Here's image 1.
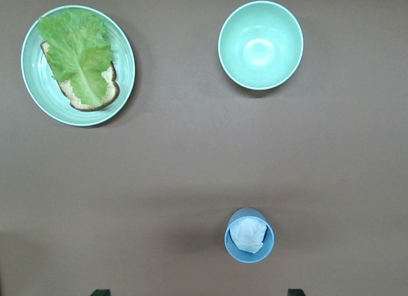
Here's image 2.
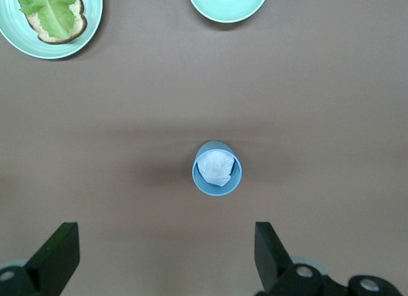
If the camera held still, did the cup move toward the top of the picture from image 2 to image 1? no
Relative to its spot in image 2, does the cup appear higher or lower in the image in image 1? lower
